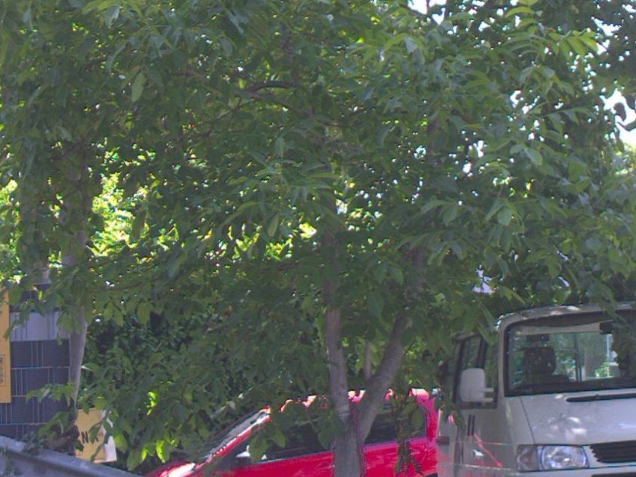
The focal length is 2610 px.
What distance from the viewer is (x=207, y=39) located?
50.8ft

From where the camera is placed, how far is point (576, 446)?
53.6 ft

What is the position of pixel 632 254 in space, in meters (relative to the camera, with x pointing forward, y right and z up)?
(15.95, 1.90, -0.10)

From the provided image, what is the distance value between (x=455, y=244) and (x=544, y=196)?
1878mm

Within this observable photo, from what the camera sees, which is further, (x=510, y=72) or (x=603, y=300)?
(x=603, y=300)

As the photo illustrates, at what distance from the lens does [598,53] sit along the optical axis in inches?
616

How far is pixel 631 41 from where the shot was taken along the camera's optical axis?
1778cm

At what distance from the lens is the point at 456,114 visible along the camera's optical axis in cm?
1566

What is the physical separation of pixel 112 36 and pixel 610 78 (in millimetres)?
4676

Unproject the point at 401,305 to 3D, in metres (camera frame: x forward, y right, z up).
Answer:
(15.91, 0.50, -0.40)

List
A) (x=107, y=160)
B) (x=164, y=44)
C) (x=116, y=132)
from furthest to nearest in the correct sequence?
(x=107, y=160) > (x=116, y=132) > (x=164, y=44)

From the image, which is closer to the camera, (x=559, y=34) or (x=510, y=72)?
(x=510, y=72)

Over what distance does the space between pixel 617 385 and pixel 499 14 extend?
104 inches

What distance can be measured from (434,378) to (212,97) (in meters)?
5.21

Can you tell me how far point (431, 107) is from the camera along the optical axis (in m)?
15.7

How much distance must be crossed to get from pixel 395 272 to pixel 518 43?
345cm

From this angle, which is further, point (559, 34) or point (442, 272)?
point (559, 34)

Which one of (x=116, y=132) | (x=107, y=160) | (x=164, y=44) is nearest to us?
(x=164, y=44)

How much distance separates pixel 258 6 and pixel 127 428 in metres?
6.61

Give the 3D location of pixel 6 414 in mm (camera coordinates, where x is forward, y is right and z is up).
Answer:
(19165, -2295, -1296)

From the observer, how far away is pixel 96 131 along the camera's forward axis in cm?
1632

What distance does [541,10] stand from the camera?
748 inches

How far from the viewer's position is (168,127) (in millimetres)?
16992
